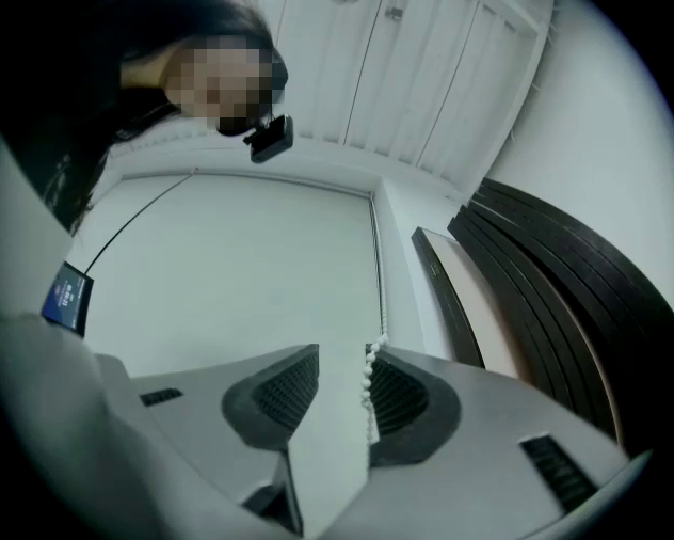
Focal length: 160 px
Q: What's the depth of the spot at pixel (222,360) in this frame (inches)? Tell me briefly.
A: Measured from the camera, the spot at pixel (222,360) is 16.9 inches away.
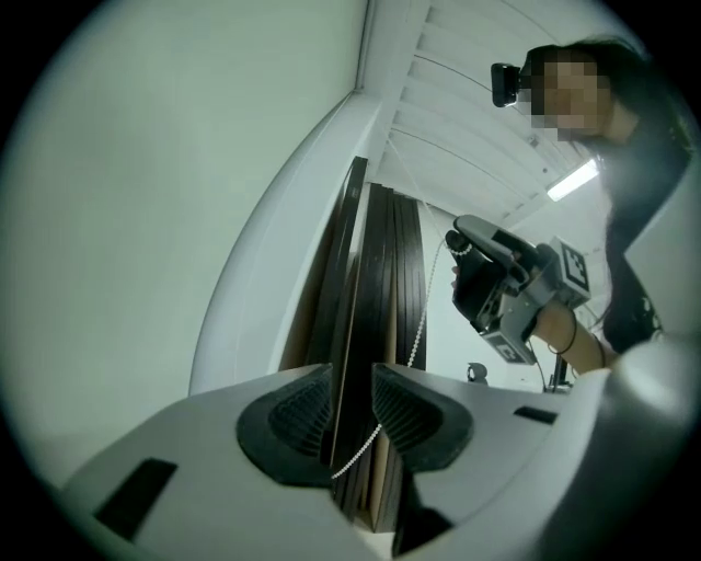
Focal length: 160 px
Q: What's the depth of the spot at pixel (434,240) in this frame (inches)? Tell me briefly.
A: Measured from the camera, the spot at pixel (434,240) is 78.7 inches away.
